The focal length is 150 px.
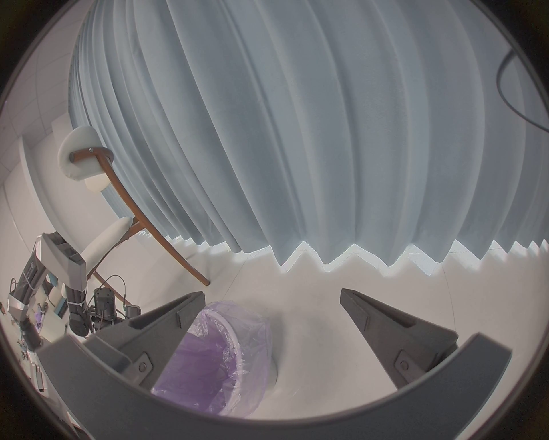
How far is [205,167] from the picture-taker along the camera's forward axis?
1.452ft

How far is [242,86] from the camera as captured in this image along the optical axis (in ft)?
0.975

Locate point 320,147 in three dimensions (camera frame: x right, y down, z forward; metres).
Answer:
(0.097, -0.150, 0.282)

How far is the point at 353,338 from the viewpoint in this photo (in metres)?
0.298

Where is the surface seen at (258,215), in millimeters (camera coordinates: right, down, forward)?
(-45, -13, 435)

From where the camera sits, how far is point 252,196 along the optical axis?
0.399 m

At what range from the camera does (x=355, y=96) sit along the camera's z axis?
0.233 m

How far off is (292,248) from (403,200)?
407 mm

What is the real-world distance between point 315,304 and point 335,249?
0.191 meters

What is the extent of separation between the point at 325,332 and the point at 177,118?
0.762 metres

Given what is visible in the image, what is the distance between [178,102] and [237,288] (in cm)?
68.2

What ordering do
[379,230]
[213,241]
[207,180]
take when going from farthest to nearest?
[213,241] > [207,180] > [379,230]

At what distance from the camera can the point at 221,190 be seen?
1.620 feet

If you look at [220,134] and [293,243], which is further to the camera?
[293,243]

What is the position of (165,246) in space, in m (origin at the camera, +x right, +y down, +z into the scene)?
(-0.400, 0.097, 0.465)

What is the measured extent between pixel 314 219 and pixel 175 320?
42.4 cm

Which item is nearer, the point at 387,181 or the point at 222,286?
the point at 387,181

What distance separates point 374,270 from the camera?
0.416 m

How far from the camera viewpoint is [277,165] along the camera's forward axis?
16.71 inches

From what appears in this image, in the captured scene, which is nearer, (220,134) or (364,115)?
(364,115)

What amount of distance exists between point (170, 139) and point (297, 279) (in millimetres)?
644

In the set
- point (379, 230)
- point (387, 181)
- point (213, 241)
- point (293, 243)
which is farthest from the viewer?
point (213, 241)

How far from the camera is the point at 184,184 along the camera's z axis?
579mm
